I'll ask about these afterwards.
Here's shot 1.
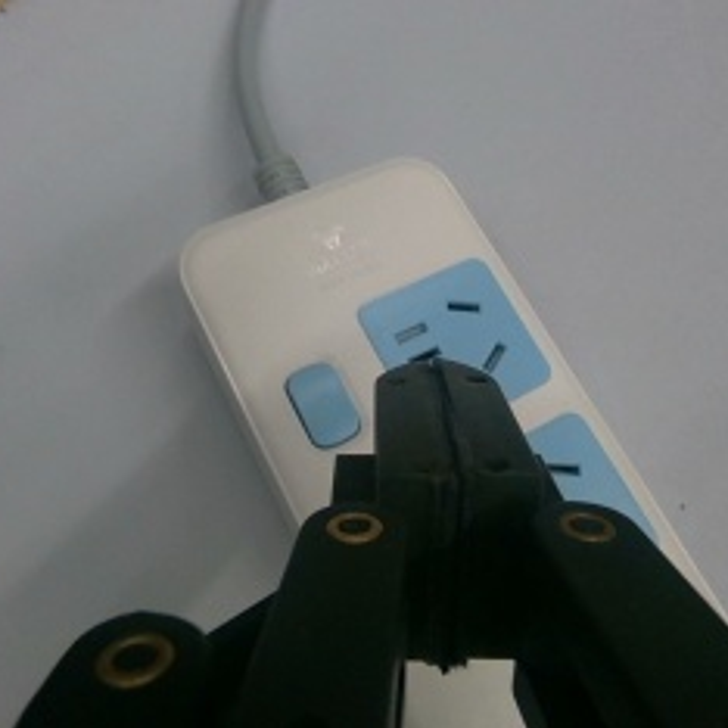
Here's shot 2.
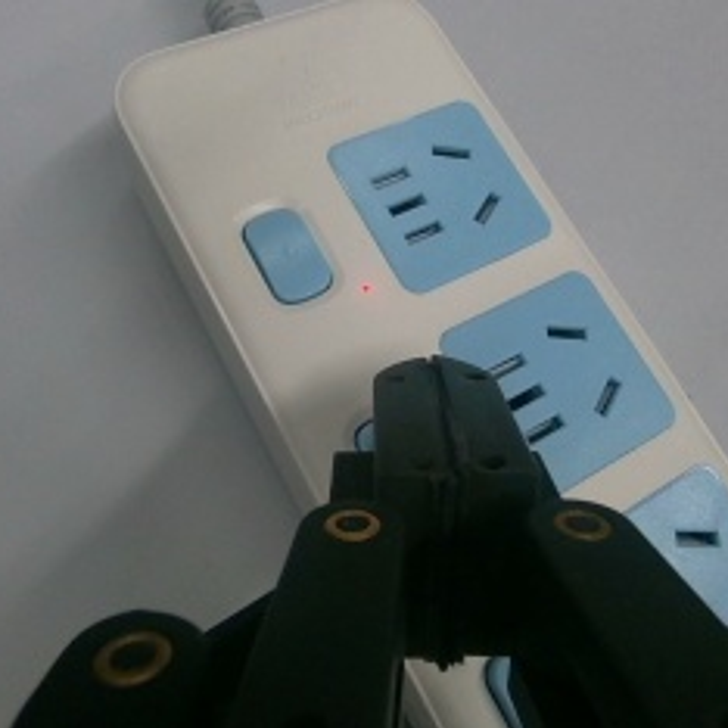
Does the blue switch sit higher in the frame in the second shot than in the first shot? yes
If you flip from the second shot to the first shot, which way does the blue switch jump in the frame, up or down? down
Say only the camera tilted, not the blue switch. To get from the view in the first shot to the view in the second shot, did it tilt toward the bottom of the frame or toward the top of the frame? toward the bottom of the frame
